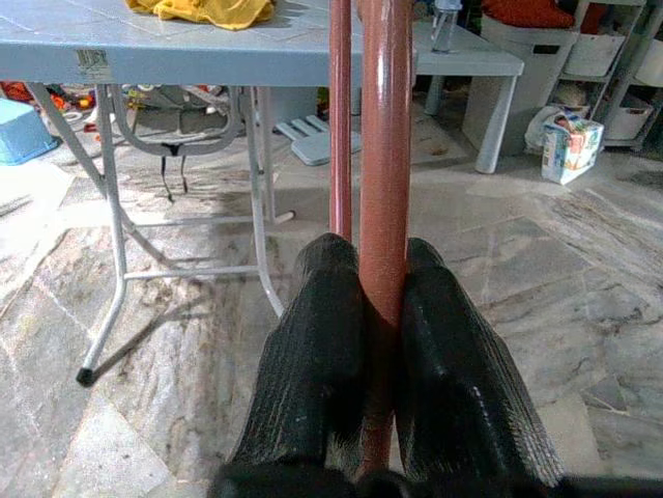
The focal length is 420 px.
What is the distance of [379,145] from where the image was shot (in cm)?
6.9

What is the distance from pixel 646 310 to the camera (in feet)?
3.97

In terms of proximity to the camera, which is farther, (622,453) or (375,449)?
(622,453)

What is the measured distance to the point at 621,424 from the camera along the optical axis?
93.0 centimetres

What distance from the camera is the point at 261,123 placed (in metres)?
1.02

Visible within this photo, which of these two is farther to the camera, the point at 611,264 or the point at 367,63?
the point at 611,264

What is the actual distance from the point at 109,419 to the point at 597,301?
1289 mm

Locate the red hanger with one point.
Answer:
[383, 156]

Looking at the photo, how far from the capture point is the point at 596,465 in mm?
859

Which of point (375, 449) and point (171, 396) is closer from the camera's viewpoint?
point (375, 449)

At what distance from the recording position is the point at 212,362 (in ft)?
3.23

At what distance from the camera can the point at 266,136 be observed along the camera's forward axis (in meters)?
0.99

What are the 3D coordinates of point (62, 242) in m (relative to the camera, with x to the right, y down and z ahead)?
(-0.813, -0.011, 1.284)

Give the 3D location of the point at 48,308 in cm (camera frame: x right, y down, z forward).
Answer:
(-72.2, 16.0, 108.3)

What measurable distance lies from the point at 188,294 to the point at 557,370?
37.74 inches

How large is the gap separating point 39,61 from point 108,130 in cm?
50.8

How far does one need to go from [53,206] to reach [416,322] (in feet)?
5.43

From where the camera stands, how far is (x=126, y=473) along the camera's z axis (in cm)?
79.8
